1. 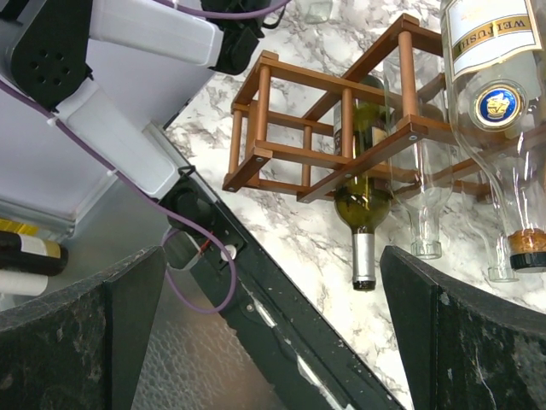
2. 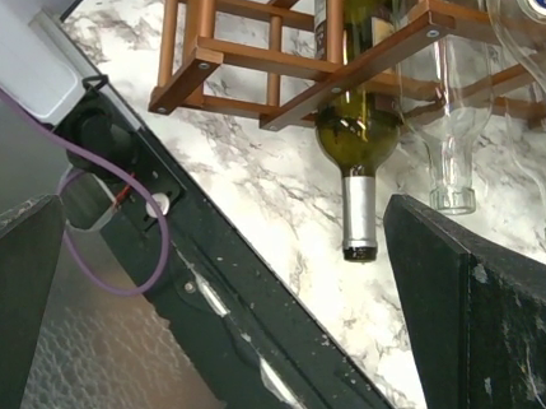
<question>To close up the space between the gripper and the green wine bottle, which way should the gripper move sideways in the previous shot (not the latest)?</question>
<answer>right</answer>
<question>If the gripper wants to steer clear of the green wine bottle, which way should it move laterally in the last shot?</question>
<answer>left</answer>
